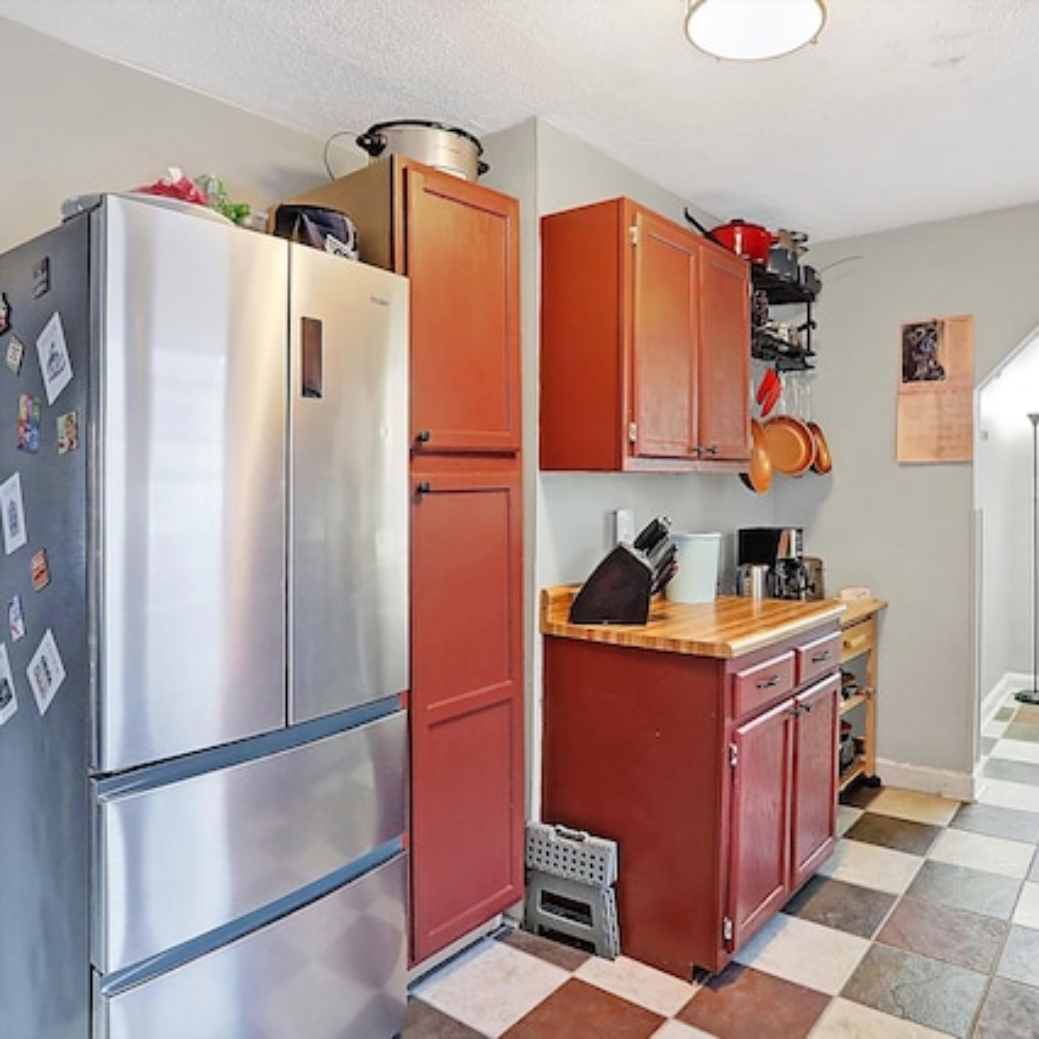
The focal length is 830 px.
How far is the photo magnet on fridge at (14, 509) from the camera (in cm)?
166.5
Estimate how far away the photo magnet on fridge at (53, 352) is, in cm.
154.7
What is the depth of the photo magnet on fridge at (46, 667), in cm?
156.4
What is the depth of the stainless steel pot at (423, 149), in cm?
226.6
